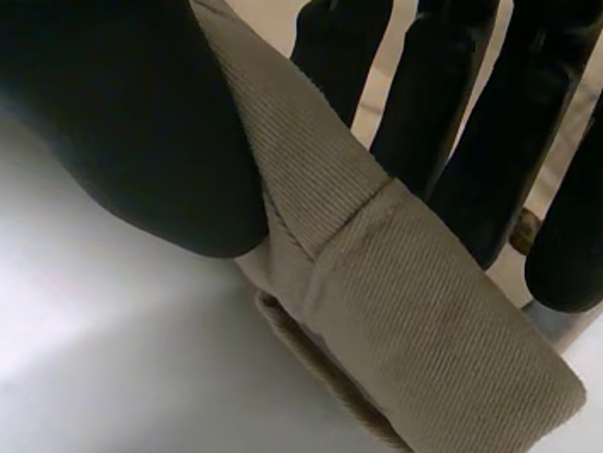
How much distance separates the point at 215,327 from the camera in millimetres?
164

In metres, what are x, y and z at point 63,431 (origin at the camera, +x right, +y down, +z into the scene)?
(-0.048, 0.042, 0.138)

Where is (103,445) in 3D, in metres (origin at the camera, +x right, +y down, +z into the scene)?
(-0.041, 0.045, 0.138)

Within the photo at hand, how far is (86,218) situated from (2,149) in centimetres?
3.2

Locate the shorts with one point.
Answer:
(402, 315)

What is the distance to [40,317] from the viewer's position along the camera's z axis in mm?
155

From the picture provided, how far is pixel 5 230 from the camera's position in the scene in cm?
16.9

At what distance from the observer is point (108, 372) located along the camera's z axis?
0.489 feet

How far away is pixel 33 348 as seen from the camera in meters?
0.149

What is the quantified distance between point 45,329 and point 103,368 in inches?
0.63

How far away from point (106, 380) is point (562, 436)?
0.117 meters

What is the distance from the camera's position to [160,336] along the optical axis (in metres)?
0.158

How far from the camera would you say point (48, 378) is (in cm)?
14.5

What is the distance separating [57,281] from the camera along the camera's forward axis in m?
0.162
